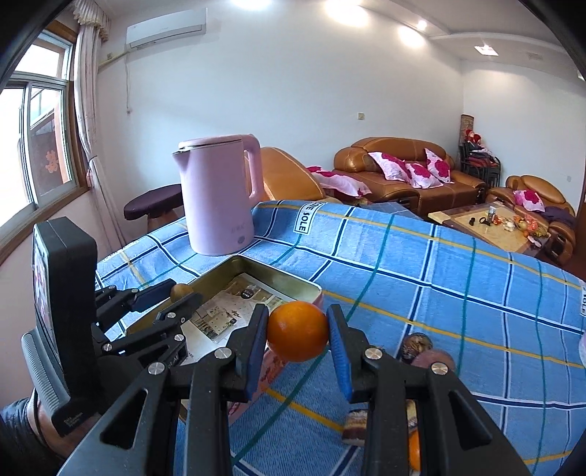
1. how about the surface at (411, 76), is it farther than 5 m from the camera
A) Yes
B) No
B
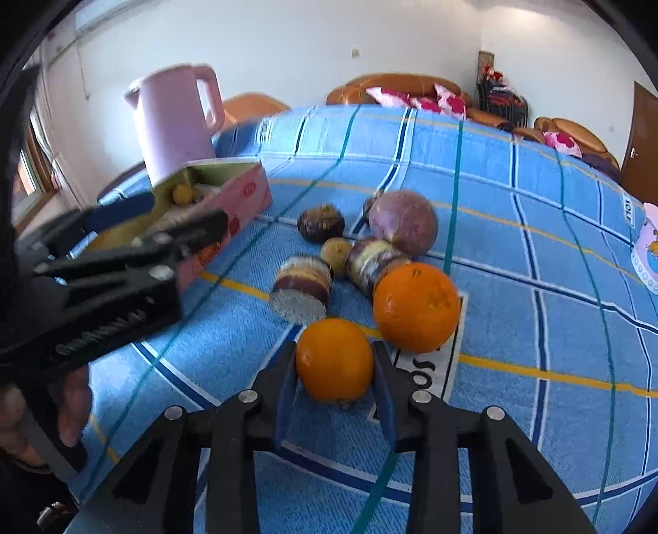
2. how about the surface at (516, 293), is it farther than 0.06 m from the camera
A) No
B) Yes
B
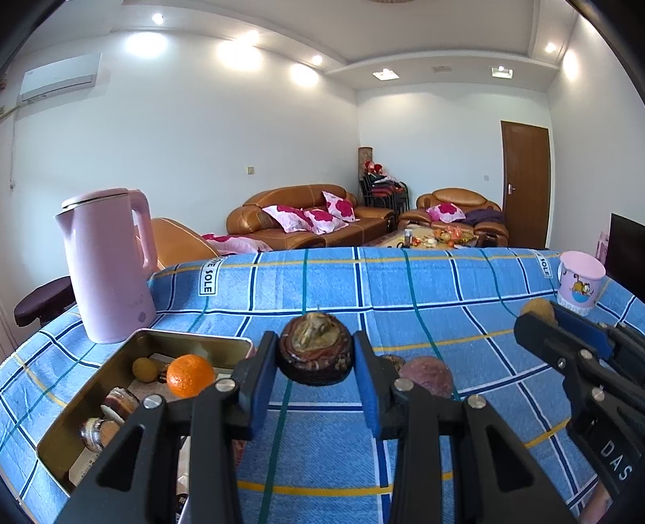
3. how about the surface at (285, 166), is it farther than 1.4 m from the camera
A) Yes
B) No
A
